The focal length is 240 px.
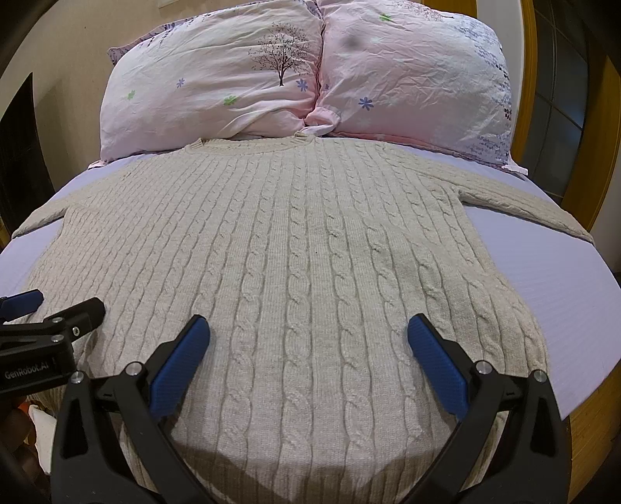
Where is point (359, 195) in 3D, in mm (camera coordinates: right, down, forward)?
(42, -52, 198)

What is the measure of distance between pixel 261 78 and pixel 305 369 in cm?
45.5

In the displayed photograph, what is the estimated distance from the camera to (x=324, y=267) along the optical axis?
0.449 feet

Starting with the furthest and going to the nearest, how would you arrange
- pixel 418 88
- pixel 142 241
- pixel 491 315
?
pixel 418 88 > pixel 142 241 > pixel 491 315

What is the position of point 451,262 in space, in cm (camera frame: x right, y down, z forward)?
(8.6, 0.4, 12.8)

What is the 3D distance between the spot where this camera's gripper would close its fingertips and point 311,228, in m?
0.06

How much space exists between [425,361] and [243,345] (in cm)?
8.1

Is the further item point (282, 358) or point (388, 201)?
point (388, 201)

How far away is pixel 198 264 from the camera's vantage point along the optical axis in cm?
13.5

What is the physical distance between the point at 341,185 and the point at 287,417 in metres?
0.19

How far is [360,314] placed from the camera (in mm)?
113

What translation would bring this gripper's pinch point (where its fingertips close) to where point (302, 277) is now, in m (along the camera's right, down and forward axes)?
(-0.006, -0.024, 0.001)

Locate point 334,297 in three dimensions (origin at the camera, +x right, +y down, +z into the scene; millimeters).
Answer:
(12, 21, 121)

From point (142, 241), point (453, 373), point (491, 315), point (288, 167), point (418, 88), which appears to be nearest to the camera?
point (453, 373)

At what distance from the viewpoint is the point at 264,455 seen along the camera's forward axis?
63mm

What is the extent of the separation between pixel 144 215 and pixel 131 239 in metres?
0.04

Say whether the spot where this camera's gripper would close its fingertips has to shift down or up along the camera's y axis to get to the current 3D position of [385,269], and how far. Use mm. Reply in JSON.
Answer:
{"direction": "up", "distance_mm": 29}

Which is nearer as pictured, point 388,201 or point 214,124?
point 388,201

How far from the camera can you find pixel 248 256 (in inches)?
5.59

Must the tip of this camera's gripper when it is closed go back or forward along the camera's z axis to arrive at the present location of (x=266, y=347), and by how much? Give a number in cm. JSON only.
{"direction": "back", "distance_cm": 3.0}

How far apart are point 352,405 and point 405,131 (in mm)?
464

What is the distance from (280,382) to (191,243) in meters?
0.11

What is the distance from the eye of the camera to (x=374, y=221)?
164 millimetres

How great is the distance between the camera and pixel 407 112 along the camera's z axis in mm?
366

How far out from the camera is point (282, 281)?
128mm

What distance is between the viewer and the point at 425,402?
7.8cm

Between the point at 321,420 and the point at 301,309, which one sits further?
the point at 301,309
